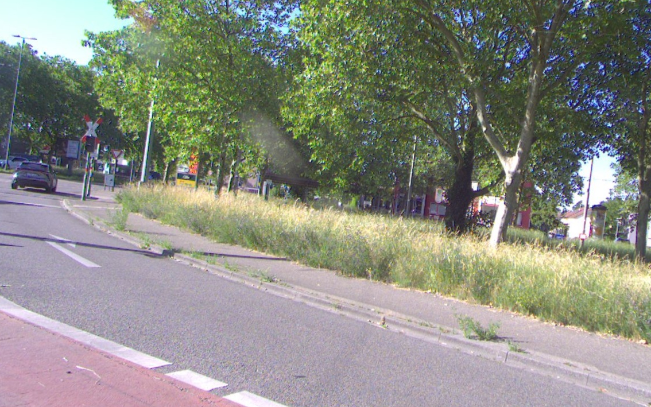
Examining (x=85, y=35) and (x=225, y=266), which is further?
(x=85, y=35)

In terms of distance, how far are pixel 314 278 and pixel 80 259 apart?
14.1ft

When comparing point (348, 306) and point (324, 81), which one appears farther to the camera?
point (324, 81)

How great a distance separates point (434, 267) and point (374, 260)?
6.03 feet

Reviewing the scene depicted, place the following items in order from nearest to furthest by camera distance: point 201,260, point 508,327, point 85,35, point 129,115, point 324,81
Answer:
point 508,327 → point 201,260 → point 324,81 → point 85,35 → point 129,115

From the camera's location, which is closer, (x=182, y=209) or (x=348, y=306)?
(x=348, y=306)

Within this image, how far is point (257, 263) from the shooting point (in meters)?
12.7

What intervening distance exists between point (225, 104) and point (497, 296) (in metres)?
20.4

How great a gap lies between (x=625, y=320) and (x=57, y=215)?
1846cm

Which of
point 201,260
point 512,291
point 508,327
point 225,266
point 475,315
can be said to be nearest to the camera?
point 508,327

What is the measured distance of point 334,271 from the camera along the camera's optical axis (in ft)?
39.9

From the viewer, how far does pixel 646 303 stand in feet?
24.3

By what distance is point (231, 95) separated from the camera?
27735 millimetres

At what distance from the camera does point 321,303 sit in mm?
9038

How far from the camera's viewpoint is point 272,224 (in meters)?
15.2

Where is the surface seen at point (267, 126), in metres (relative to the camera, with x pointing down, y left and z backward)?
(-3.27, 2.48, -25.50)

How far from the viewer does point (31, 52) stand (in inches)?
3368

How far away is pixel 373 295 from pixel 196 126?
2058 centimetres

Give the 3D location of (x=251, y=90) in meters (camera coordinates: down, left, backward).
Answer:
(-5.79, 3.87, -31.14)

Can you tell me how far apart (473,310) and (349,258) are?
3283mm

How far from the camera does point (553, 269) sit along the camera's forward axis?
931 centimetres

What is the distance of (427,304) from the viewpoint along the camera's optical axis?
9.35 m

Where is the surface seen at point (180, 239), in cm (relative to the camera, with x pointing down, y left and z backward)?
(96, 392, -1619)
